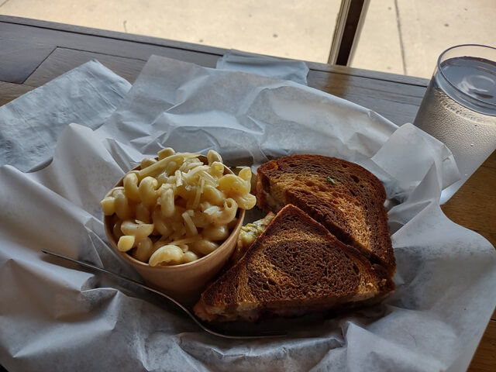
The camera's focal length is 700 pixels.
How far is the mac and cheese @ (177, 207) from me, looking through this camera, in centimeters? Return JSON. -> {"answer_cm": 45.2}
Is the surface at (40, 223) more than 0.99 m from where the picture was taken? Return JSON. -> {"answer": false}
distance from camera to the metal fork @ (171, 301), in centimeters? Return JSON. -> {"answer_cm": 48.2}
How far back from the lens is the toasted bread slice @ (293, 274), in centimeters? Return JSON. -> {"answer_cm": 49.2}
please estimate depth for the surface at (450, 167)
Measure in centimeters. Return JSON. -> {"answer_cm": 52.9}
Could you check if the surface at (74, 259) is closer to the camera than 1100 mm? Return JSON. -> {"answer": true}
